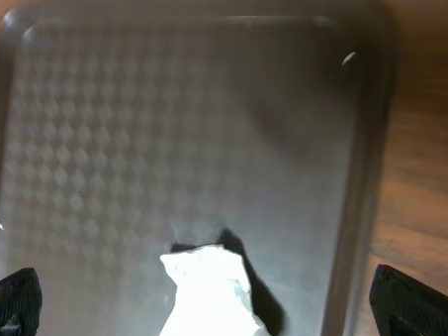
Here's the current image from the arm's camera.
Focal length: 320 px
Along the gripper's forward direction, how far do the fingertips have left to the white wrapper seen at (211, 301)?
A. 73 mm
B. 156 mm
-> A.
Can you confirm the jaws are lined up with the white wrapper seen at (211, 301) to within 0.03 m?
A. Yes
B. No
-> B.
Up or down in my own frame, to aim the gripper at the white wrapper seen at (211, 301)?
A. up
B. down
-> B.
